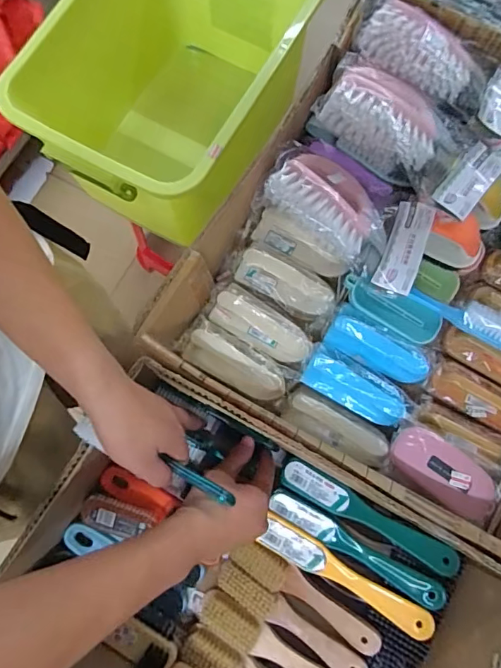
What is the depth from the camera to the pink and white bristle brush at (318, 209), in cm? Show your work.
Edge pixels: (270, 174), (360, 250)
Actual span across the line of sight ≈ 14.6 cm
Apparent span = √((360 − 270)² + (250 − 174)²) = 118 px
Focal length ≈ 460 px
Distance from the camera = focal length × actual span ÷ apparent span = 460 × 14.6 ÷ 118 = 56.9 cm
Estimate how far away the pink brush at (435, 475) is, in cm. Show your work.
Edge pixels: (394, 438), (495, 507)
Actual span across the line of sight ≈ 13.9 cm
Apparent span = √((495 − 394)² + (507 − 438)²) = 122 px
Distance from the camera = focal length × actual span ÷ apparent span = 460 × 13.9 ÷ 122 = 52.4 cm
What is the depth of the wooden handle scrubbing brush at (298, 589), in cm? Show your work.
Edge pixels: (238, 550), (381, 647)
Actual span across the line of sight ≈ 19.9 cm
Apparent span = √((381 − 238)² + (647 − 550)²) = 173 px
Distance from the camera = focal length × actual span ÷ apparent span = 460 × 19.9 ÷ 173 = 52.9 cm
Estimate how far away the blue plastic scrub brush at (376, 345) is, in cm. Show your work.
Edge pixels: (329, 327), (428, 376)
Actual span across the line of sight ≈ 13.9 cm
Apparent span = √((428 − 329)² + (376 − 327)²) = 110 px
Distance from the camera = focal length × actual span ÷ apparent span = 460 × 13.9 ÷ 110 = 58.1 cm
